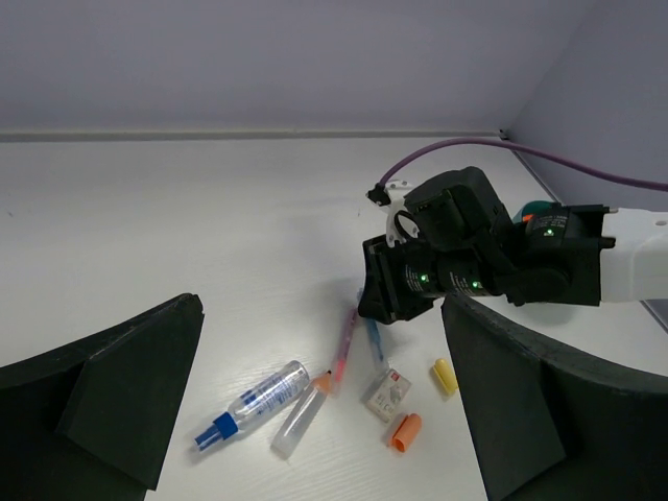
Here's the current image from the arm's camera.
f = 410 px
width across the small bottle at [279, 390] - 4 centimeters
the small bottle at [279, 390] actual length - 13 centimeters
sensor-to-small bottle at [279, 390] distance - 43 centimeters
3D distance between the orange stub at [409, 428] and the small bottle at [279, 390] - 15 centimeters
